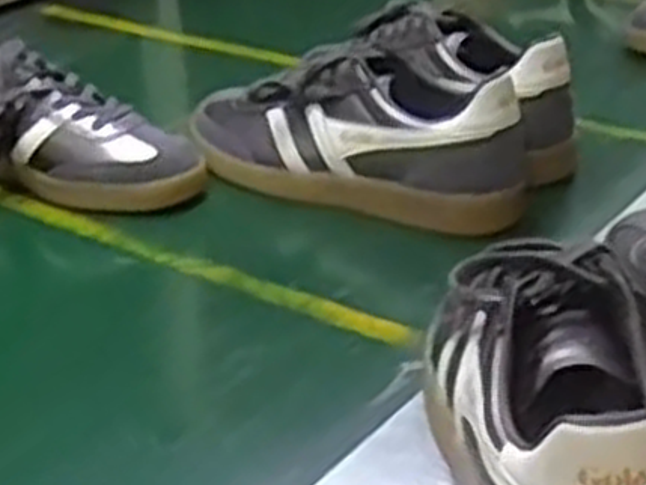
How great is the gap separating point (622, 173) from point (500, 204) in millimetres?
167

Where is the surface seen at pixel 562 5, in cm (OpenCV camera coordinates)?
(29.0, -28.8, 143.9)

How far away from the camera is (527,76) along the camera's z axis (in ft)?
2.706

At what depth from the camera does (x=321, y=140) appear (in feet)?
2.735

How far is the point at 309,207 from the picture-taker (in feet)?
2.829

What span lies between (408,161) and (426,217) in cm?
4.4

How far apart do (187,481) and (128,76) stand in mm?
1055

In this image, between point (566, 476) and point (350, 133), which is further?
point (350, 133)

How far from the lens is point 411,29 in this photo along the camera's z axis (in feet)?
2.973

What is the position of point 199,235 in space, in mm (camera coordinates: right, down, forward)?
(-94, -5, 904)

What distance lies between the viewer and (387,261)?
85.2 centimetres

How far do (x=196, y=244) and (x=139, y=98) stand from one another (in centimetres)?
71.8

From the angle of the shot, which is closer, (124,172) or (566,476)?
(566,476)

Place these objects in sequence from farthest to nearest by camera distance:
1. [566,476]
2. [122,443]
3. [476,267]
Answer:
1. [122,443]
2. [476,267]
3. [566,476]

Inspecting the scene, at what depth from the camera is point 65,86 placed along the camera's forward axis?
864mm

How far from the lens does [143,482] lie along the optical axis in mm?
573

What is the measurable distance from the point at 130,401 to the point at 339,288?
0.866ft

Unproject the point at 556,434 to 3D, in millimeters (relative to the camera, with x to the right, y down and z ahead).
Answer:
(77, 63, 387)

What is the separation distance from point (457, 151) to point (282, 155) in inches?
5.49

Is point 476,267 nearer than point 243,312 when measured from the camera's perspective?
Yes

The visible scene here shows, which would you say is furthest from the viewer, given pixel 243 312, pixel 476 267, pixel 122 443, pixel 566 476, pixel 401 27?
pixel 401 27

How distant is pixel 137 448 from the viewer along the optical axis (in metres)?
0.602

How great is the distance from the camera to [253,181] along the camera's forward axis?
2.859ft
